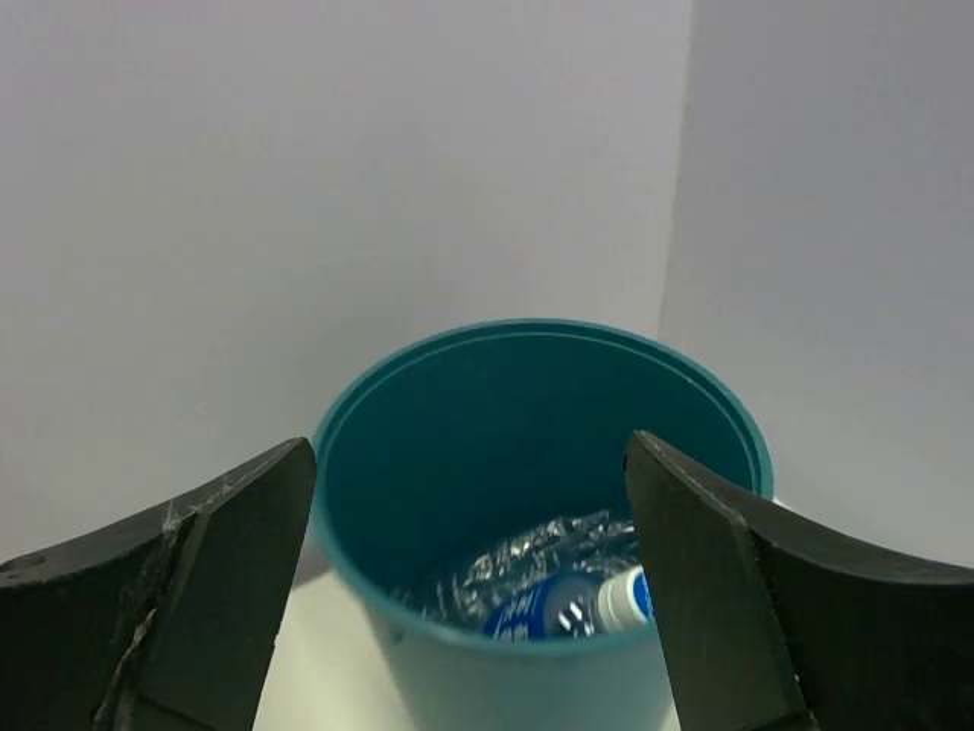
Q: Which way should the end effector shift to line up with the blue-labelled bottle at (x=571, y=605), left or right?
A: right
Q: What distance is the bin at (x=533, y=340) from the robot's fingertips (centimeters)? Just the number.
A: 27.2
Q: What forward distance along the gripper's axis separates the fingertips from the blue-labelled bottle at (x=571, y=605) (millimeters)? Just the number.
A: 19
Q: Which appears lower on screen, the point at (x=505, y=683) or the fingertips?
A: the point at (x=505, y=683)
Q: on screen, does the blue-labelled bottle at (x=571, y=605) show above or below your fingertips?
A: below
